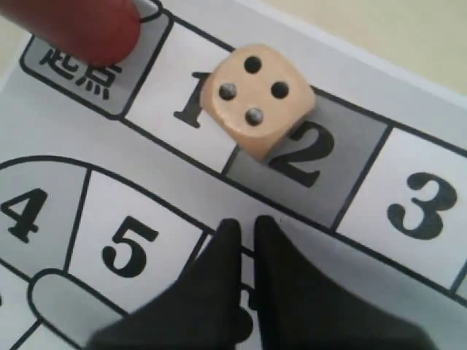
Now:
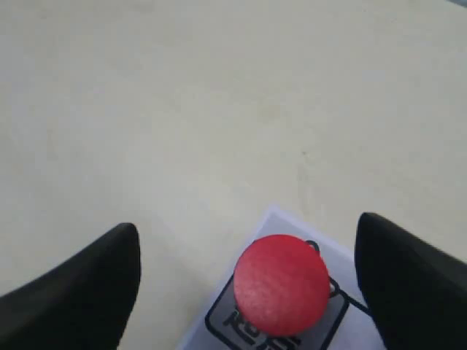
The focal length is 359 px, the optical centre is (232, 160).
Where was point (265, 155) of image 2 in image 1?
out of view
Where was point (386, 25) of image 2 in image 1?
out of view
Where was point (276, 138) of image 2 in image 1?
out of view
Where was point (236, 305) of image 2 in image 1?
[50, 44]
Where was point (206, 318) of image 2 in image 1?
[20, 60]
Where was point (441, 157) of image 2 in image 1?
out of view
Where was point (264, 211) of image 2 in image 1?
out of view
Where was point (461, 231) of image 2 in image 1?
out of view
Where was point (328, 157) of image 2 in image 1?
out of view
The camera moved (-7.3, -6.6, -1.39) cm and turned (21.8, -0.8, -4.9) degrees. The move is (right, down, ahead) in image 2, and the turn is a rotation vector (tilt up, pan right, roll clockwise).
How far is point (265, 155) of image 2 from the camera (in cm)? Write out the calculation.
Same point in image 1: out of view, so can't triangulate
Depth by eye ≈ 21.0 cm
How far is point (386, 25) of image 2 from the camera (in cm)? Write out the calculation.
Same point in image 1: out of view, so can't triangulate
Depth by eye ≈ 24.6 cm
